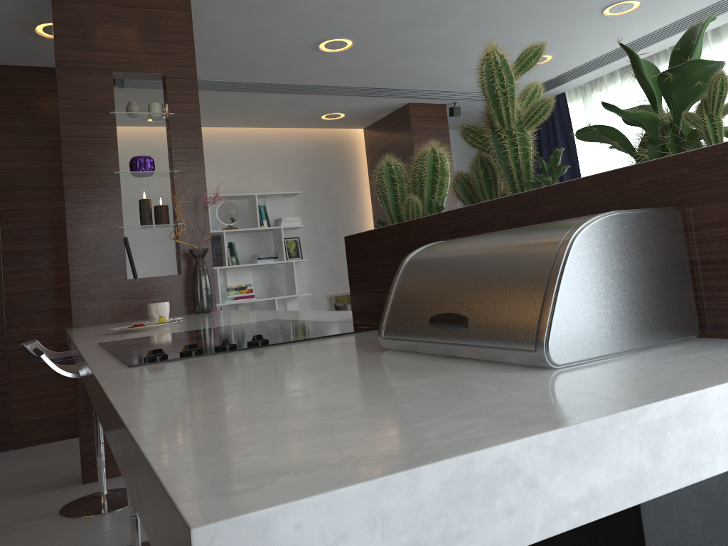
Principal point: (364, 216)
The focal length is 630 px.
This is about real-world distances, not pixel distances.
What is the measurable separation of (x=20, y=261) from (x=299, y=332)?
358cm

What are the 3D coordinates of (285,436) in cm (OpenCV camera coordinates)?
(-6, 16, 44)

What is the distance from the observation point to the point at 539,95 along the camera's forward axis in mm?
1114

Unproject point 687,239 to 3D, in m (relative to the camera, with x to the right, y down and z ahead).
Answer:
(0.36, 0.02, 0.69)

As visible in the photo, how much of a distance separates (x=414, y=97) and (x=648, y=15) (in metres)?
2.24

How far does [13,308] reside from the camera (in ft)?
13.5

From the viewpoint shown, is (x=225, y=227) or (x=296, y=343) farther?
(x=225, y=227)

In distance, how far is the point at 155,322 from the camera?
2427 mm

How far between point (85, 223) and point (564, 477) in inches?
128

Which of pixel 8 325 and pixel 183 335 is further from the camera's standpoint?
pixel 8 325

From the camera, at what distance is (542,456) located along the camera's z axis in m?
0.38

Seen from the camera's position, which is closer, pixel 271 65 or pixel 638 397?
pixel 638 397

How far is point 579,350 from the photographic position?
600 mm

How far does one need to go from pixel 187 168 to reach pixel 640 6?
3.35 m

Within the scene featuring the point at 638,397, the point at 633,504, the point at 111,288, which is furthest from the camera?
the point at 111,288

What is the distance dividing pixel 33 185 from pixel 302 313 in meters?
2.96

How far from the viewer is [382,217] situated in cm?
699

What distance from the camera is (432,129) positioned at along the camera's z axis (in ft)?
21.2

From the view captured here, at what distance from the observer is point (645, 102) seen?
584 cm

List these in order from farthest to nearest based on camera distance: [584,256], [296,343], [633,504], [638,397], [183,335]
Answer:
[183,335], [296,343], [584,256], [638,397], [633,504]

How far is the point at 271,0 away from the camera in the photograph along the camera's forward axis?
375 centimetres

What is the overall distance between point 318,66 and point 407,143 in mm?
1704

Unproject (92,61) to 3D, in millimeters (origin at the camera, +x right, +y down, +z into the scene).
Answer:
(-1446, -829, 3348)
